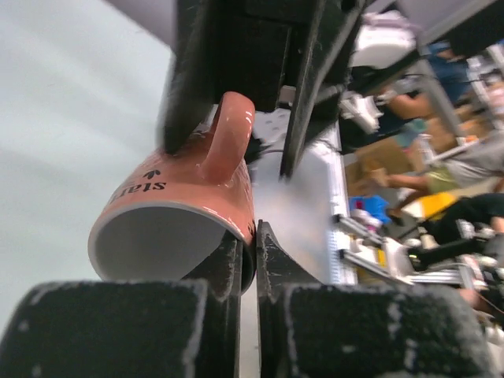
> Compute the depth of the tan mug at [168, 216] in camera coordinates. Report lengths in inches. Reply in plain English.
The tan mug at [168, 216] sits about 6.4 inches away.
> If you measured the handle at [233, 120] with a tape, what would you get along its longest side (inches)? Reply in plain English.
close to 1.5 inches
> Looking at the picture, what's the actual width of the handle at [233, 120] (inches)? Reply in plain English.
0.5 inches, roughly.
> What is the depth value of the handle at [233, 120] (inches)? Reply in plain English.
Estimated at 4.6 inches.
